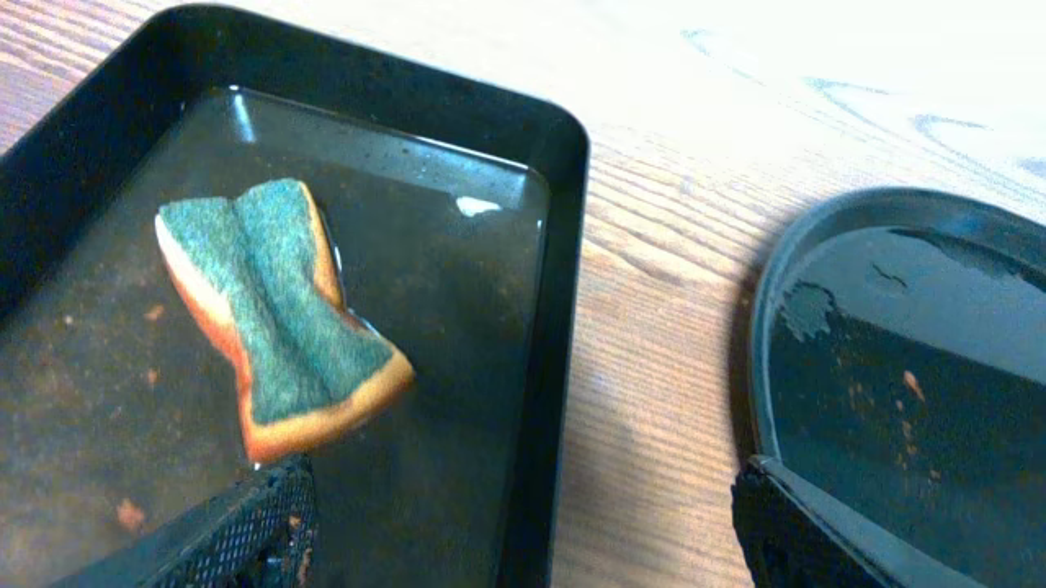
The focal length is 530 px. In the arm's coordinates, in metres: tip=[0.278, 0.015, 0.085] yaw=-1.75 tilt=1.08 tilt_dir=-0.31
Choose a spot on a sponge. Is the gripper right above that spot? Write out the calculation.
Sponge: pixel (321, 369)
Spot straight below the gripper: (449, 559)
Error right in the picture ≈ -0.048 m
Error up in the picture ≈ 0.047 m
Picture right, in the arm's axes = (cos(yaw), sin(yaw)) = (cos(-1.75), sin(-1.75)) = (-0.178, -0.984)
Picture up, in the arm's axes = (-sin(yaw), cos(yaw)) = (0.984, -0.178)
Move = error right · picture right + error up · picture up = -0.048 · (-0.178, -0.984) + 0.047 · (0.984, -0.178) = (0.055, 0.039) m
New position = tip + move = (0.278, 0.015) + (0.055, 0.039) = (0.333, 0.054) m
Distance to move = √(0.055² + 0.039²) = 0.067 m
Lined up (within 0.02 m)? 0.067 ≥ 0.02, so no
